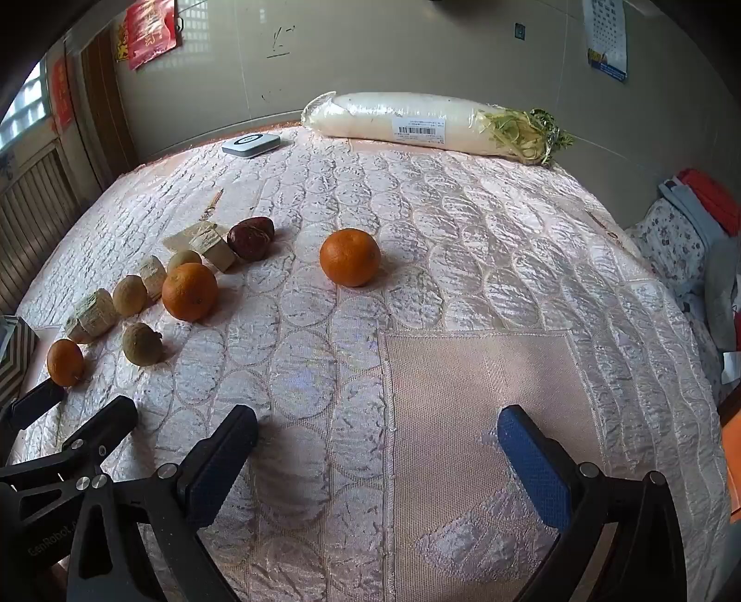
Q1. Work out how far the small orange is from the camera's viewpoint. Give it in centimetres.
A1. Looking through the camera, the small orange is about 13.9 cm away.

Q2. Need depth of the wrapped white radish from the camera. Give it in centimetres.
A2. The camera is separated from the wrapped white radish by 25.3 cm.

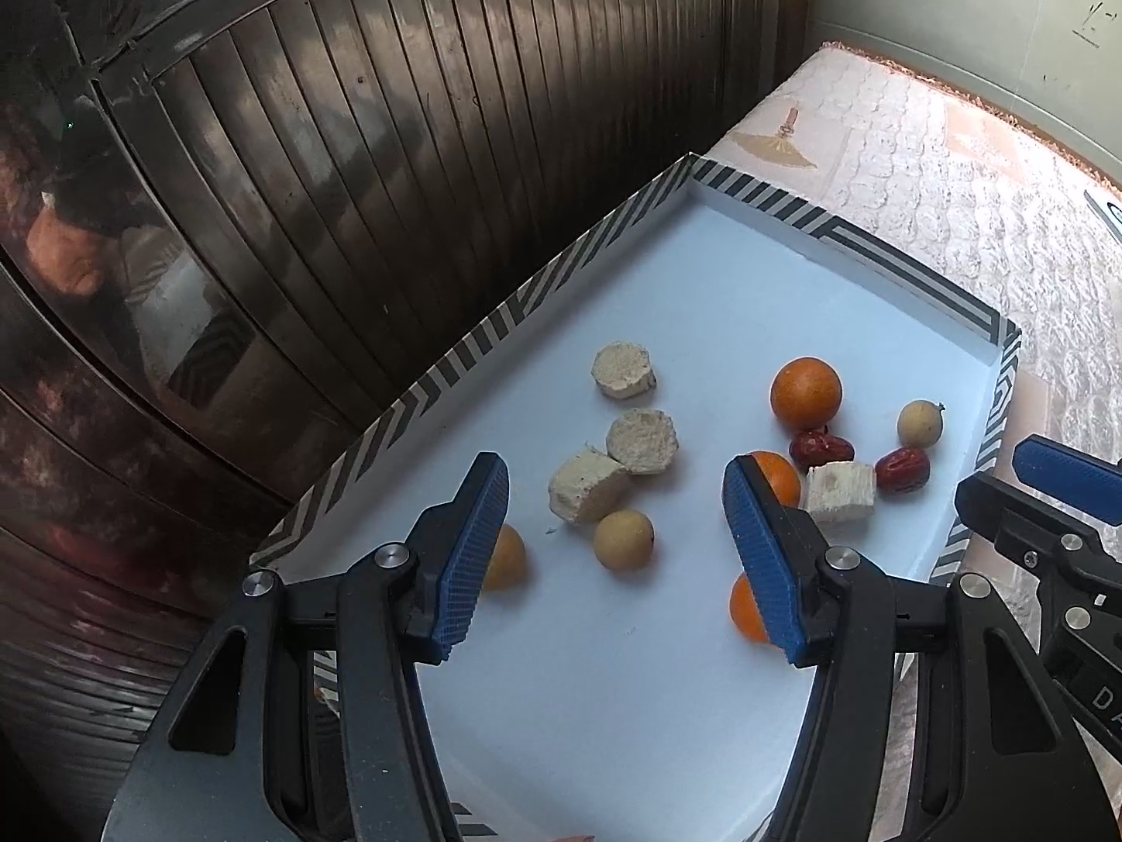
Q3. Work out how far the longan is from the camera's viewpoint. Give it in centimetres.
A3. Looking through the camera, the longan is about 16.8 cm away.

